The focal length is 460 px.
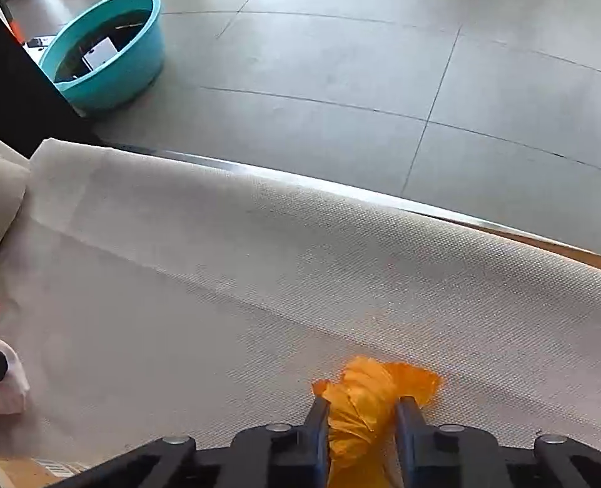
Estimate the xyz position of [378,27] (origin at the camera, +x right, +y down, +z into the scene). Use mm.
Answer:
(176, -540, 1053)

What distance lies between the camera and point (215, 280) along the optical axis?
211 mm

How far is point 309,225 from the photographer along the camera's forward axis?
0.211 m

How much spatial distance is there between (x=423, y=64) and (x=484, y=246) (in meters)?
0.898

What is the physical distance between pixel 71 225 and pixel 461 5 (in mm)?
1129

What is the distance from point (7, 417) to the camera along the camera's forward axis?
20.6cm

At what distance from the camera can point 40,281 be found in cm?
24.0

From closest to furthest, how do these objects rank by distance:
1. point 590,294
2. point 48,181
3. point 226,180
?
point 590,294, point 226,180, point 48,181

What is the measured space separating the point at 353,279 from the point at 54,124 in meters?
0.910

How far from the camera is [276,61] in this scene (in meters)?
1.066

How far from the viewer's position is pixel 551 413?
0.503ft

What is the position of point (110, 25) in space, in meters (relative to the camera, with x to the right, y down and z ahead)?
(-0.569, -0.648, 1.183)

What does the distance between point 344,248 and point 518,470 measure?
13.5 cm

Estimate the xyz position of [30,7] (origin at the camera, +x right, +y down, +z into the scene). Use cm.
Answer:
(-131.9, -115.8, 175.5)

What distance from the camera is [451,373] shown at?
169 mm

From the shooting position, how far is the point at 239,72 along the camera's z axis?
1079 mm

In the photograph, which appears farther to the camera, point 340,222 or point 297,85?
point 297,85

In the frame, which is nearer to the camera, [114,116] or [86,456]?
[86,456]

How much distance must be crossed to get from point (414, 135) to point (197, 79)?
22.32 inches

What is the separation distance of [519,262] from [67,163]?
26.6 centimetres

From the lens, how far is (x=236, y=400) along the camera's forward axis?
0.185m

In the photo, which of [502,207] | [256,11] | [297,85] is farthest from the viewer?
[256,11]

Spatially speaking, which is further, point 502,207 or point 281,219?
point 502,207
